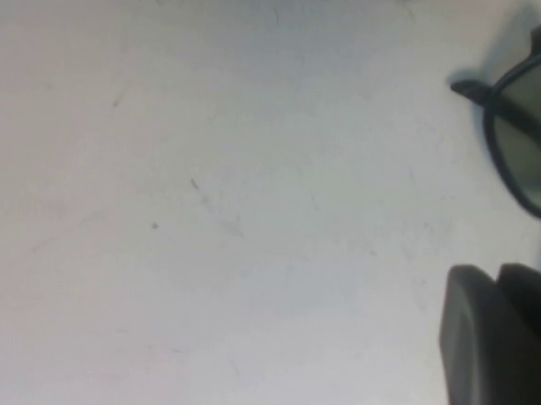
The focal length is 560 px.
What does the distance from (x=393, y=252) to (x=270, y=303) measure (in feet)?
0.185

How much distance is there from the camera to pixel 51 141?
0.237 meters

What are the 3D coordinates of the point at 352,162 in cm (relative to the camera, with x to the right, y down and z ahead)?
(3.4, -1.7, 23.5)

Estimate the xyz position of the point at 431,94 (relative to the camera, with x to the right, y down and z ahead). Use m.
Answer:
(0.065, -0.043, 0.228)

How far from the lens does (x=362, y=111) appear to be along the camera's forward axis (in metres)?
0.230

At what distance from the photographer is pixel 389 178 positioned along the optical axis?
0.770ft

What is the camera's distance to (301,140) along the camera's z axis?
0.764 ft

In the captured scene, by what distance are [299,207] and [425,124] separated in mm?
62

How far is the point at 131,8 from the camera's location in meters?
0.234

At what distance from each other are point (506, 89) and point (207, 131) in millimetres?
121

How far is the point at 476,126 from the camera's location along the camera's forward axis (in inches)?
9.02

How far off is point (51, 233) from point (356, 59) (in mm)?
144

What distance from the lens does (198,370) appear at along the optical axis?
9.35 inches

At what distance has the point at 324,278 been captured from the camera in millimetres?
239

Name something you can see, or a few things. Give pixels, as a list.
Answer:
- glasses [535, 150]
